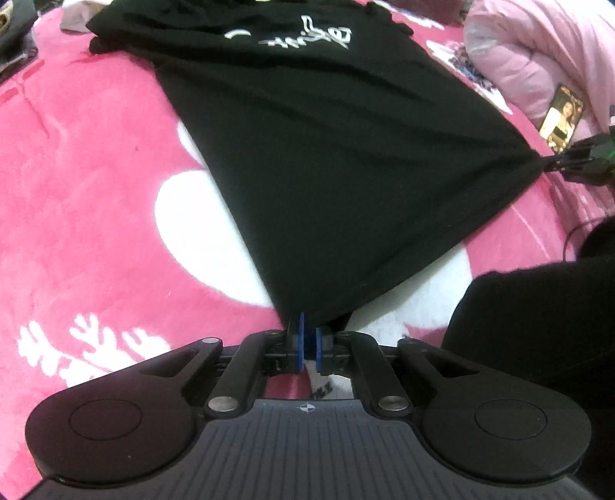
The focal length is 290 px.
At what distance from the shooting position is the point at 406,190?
20.8cm

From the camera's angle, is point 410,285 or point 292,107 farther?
point 292,107

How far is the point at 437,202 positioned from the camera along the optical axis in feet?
0.699

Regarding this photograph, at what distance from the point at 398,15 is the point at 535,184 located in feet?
1.796

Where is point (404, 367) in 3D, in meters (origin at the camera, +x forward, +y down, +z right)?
(0.080, 0.035, 0.029)

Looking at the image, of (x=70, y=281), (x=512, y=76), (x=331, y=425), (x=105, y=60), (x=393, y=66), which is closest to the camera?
(x=331, y=425)

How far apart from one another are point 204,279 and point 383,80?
0.884 feet

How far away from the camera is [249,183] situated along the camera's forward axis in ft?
0.591

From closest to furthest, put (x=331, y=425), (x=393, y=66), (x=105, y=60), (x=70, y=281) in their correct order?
(x=331, y=425) < (x=70, y=281) < (x=105, y=60) < (x=393, y=66)

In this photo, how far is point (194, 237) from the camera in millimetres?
158

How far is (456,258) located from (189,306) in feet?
0.611

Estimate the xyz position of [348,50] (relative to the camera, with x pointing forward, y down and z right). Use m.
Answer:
(0.284, -0.244, 0.047)

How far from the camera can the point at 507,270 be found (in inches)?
8.29

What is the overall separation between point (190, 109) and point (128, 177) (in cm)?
7.7

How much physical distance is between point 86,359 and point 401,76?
39.2 cm

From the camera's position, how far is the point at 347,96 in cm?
24.0

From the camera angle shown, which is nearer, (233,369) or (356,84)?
(233,369)

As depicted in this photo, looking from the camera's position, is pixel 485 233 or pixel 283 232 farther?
pixel 485 233

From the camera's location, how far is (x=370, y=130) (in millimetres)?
226

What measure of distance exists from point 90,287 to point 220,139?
0.132m

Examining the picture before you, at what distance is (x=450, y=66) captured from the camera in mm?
406

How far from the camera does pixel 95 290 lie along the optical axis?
129 mm

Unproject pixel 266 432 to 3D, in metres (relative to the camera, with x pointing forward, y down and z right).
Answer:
(0.052, 0.039, -0.009)
